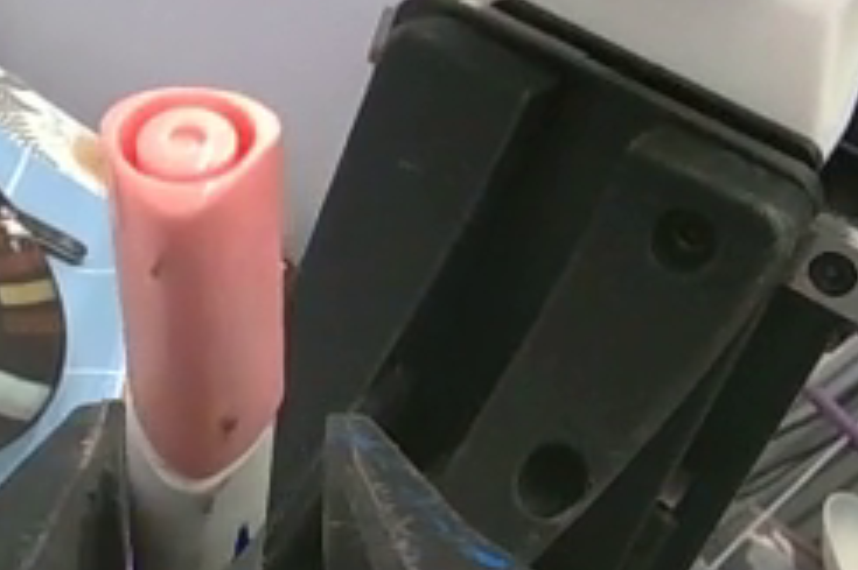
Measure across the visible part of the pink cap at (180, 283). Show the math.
Physical size ≈ 1.3 cm
Endpoints: (121, 289), (281, 273)
Size in pixels = √((281 - 121)² + (289 - 273)²) = 161 px
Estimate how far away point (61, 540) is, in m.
0.105
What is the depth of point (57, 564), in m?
0.101
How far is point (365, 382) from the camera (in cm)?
18.0
